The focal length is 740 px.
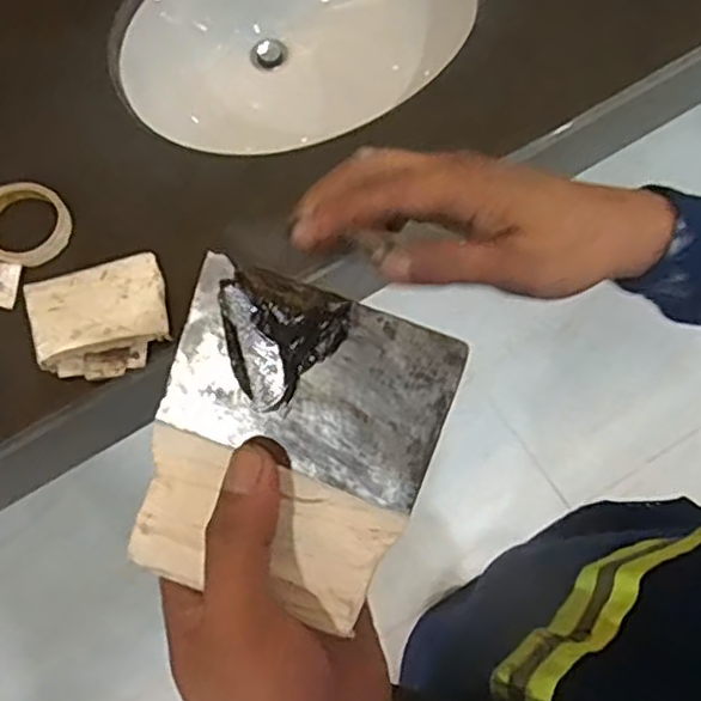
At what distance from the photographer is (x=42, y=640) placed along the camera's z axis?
1.434m

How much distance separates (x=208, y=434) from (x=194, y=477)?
15mm

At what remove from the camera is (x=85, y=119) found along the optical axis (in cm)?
83.4

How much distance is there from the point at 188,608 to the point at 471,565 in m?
1.304

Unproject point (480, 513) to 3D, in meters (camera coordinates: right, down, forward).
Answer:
(0.259, 0.325, 1.481)

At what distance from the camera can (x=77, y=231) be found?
30.39 inches

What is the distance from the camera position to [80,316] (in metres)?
0.723

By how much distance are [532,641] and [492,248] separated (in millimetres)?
191

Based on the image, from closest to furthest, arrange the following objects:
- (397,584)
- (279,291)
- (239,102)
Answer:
(279,291) < (239,102) < (397,584)

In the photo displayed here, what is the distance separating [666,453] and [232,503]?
142.9 centimetres

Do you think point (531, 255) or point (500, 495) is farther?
point (500, 495)

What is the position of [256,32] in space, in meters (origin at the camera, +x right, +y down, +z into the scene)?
(-0.133, -0.449, 1.051)

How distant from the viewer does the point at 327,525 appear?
246 mm

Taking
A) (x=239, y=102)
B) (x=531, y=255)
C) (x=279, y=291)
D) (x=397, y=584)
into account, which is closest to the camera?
(x=279, y=291)

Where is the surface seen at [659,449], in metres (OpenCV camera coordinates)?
(0.618, 0.197, 1.485)

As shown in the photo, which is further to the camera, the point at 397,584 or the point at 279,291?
the point at 397,584

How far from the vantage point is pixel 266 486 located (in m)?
0.233

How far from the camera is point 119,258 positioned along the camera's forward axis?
2.481 ft

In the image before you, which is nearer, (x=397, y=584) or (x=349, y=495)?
(x=349, y=495)

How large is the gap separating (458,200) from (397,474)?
145mm

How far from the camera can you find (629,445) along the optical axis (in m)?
1.491

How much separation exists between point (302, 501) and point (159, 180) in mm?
624

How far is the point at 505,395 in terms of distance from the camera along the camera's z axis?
1505 mm
